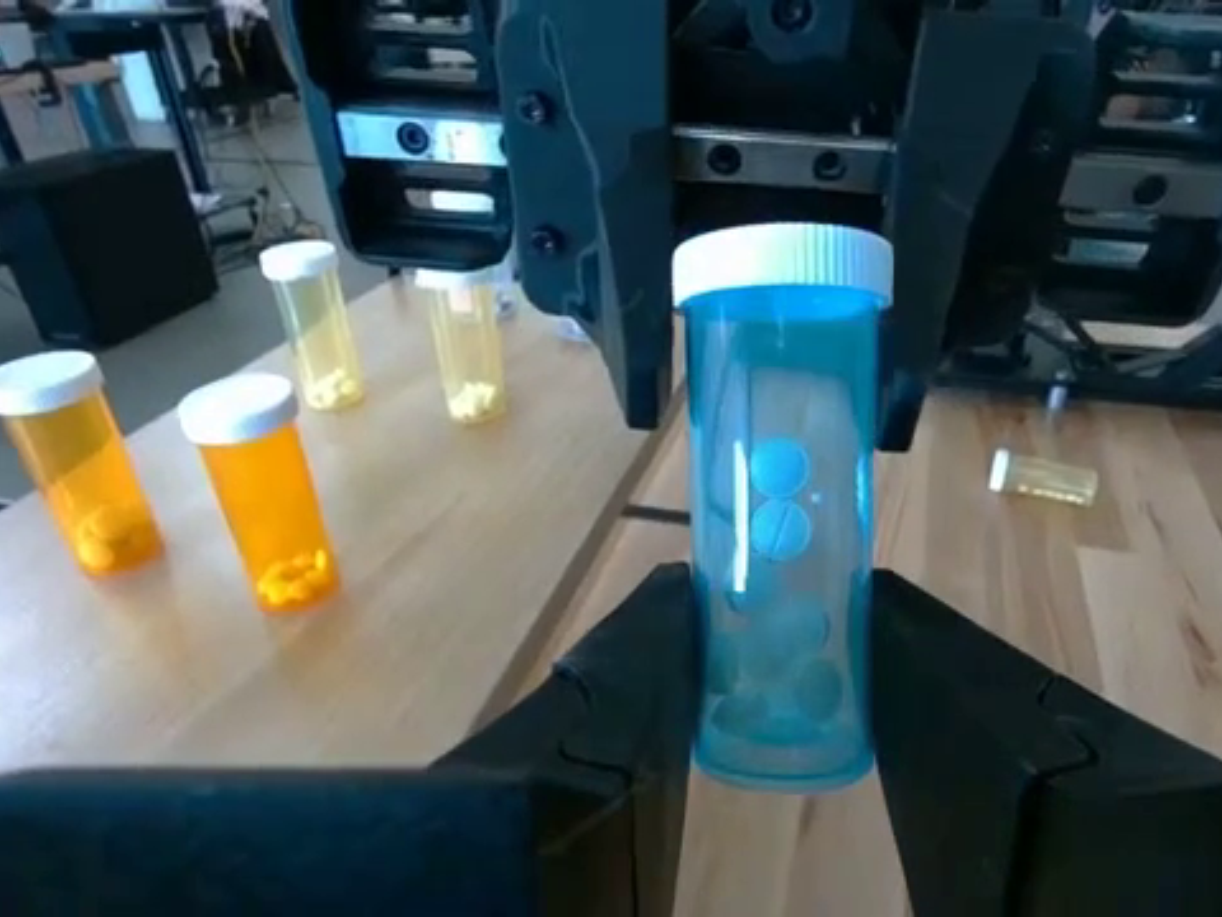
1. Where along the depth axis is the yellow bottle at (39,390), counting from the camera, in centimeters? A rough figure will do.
22
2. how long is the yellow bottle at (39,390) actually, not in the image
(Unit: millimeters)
66
